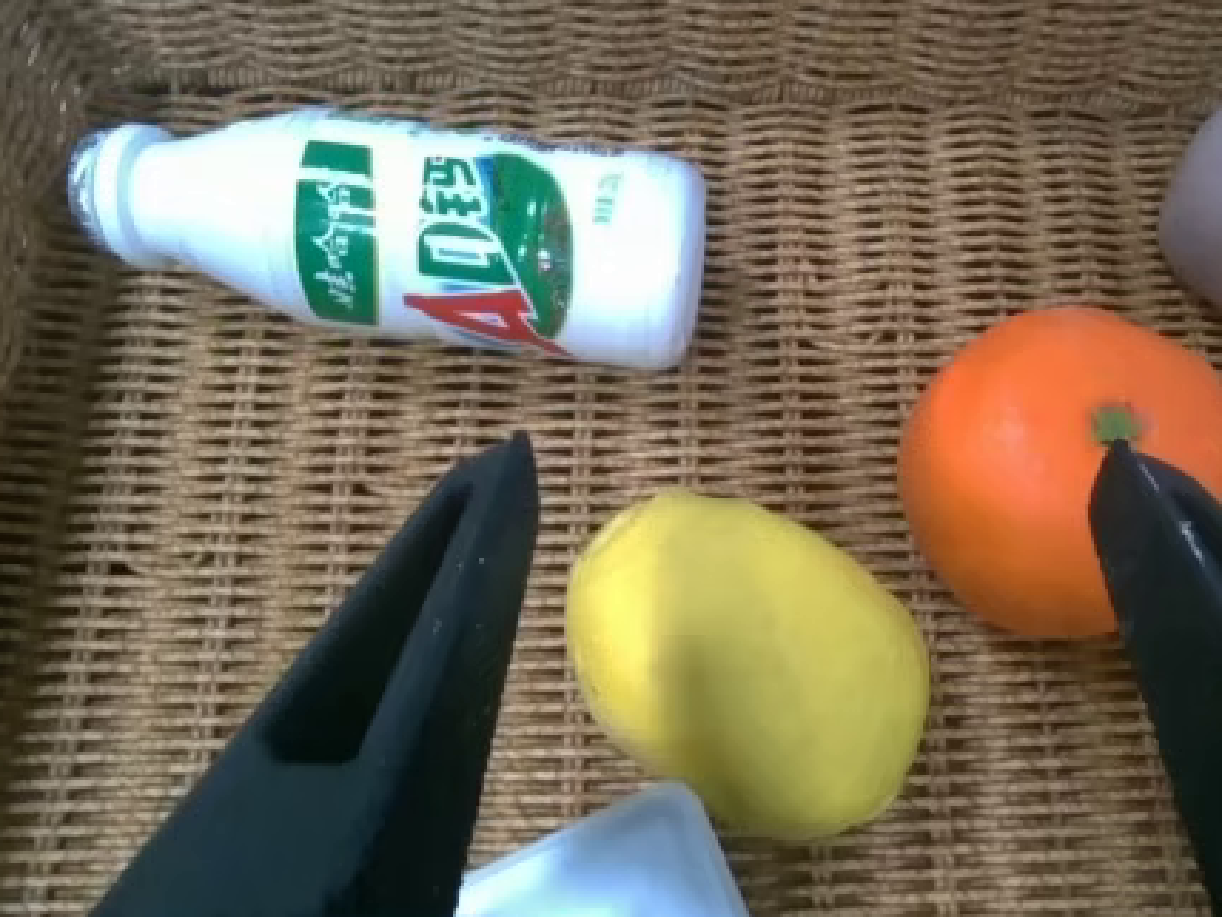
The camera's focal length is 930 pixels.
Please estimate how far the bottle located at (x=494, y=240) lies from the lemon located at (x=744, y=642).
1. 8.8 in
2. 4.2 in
2
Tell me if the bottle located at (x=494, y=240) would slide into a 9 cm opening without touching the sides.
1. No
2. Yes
2
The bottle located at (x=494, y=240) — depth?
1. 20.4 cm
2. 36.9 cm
1
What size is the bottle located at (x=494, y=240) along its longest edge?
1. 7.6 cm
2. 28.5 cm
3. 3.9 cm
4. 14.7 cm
4
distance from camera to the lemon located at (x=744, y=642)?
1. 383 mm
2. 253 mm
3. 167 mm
3
